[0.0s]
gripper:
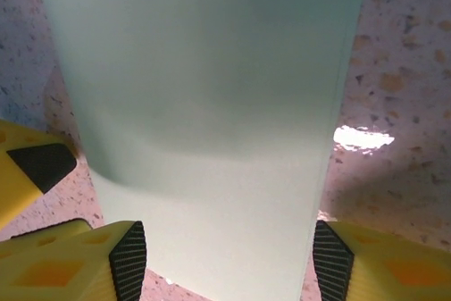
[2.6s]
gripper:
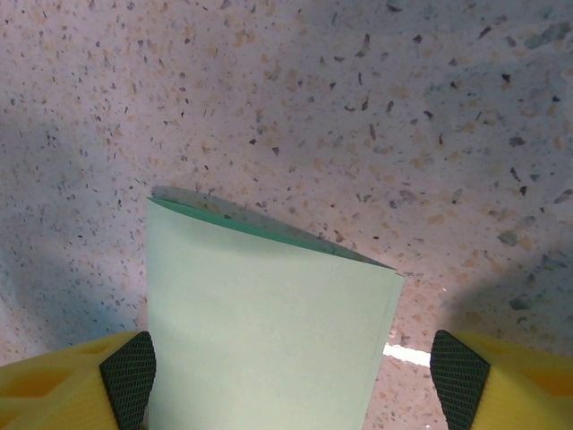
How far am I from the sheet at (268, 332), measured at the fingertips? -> 0.034 meters
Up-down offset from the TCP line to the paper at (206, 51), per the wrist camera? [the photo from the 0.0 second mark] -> 0.045 meters up
